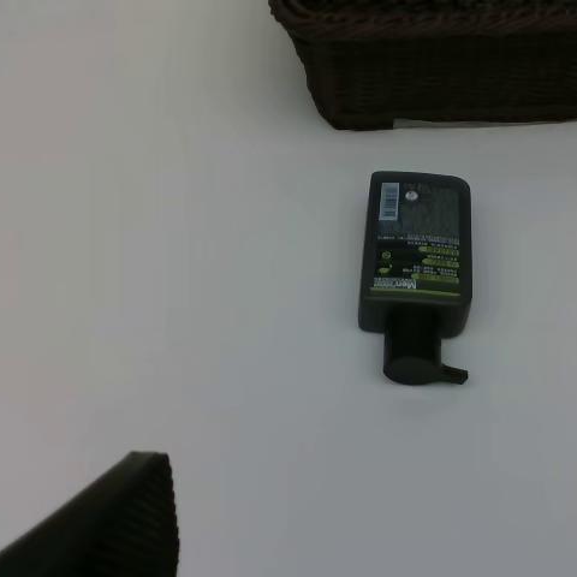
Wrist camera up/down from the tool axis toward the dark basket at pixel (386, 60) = up
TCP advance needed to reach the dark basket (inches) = 15.3
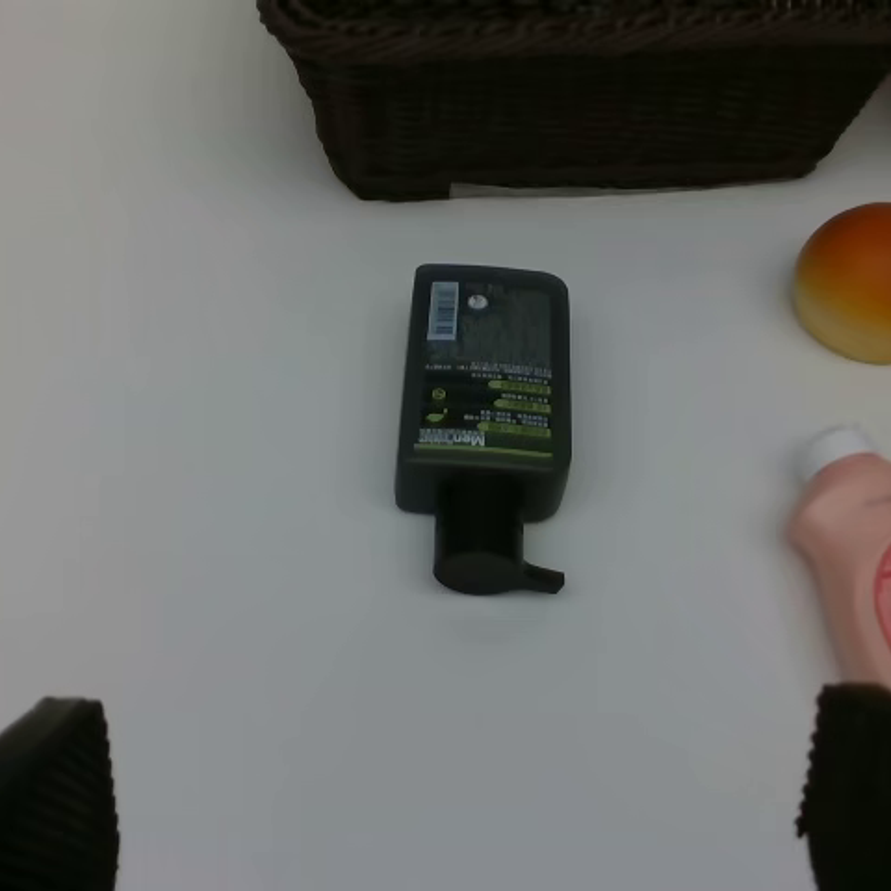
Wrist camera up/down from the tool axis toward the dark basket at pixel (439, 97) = up
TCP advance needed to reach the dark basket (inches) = 15.3
